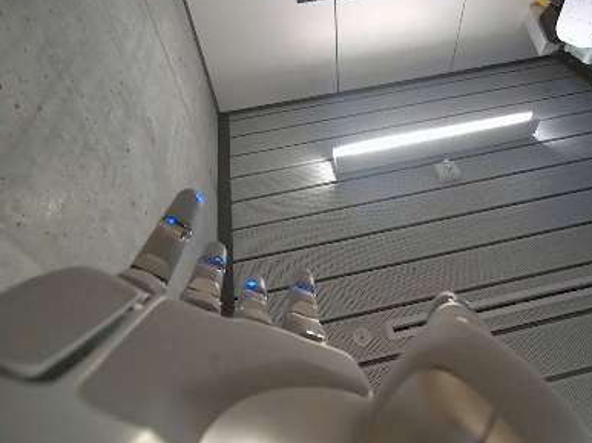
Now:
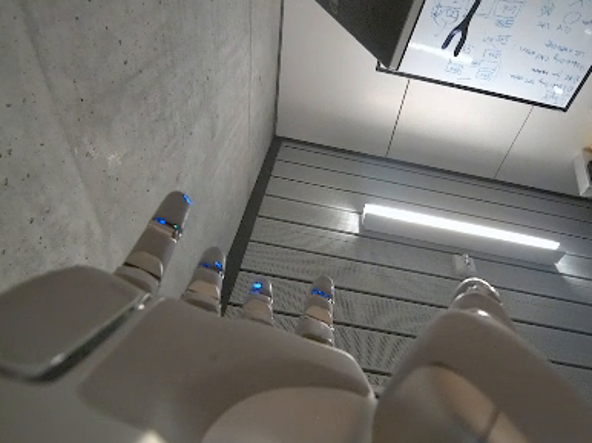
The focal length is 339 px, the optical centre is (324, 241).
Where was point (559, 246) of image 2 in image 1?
[532, 115]
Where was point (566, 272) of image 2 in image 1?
[546, 138]
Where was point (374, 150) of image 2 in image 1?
[326, 89]
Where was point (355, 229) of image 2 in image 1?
[330, 177]
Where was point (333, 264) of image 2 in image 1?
[320, 220]
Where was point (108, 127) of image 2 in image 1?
[29, 186]
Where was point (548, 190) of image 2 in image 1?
[507, 62]
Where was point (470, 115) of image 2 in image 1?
[408, 14]
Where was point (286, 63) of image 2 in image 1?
[202, 31]
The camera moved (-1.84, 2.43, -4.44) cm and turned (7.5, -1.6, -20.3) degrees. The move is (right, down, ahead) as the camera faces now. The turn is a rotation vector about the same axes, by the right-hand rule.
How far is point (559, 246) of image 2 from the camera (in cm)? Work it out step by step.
In image 1: (532, 115)
Lens distortion: small, but non-square pixels can throw off triangulation
Depth by eye ≈ 204.6 cm
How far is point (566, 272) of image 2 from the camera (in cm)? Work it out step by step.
In image 1: (546, 138)
Lens distortion: small, but non-square pixels can throw off triangulation
Depth by eye ≈ 207.7 cm
